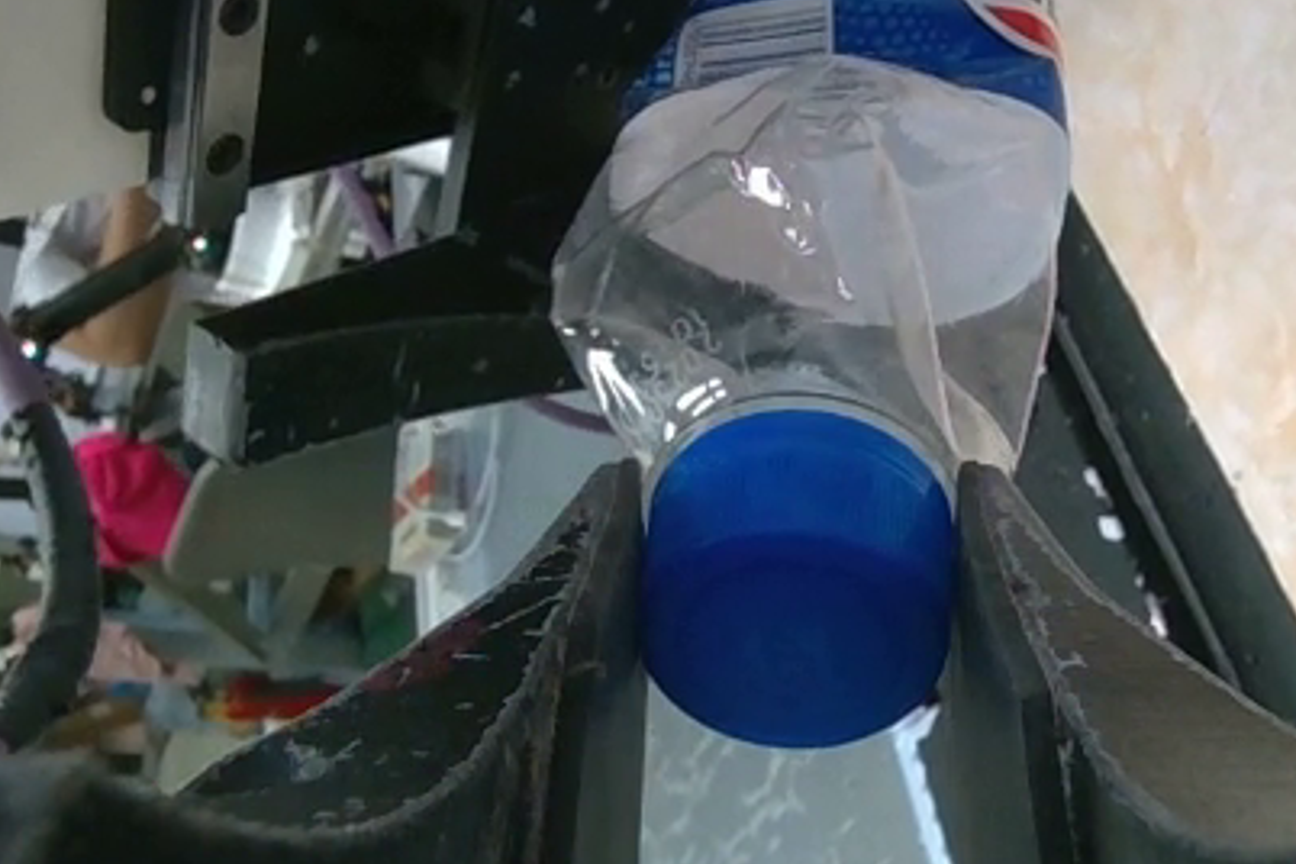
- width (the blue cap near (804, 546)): 24 millimetres.
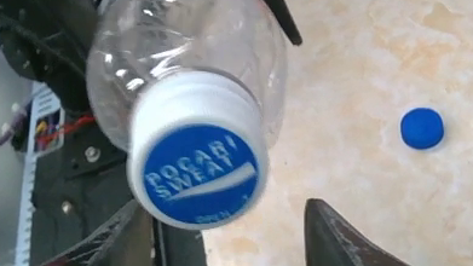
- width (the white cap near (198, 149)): 27 millimetres.
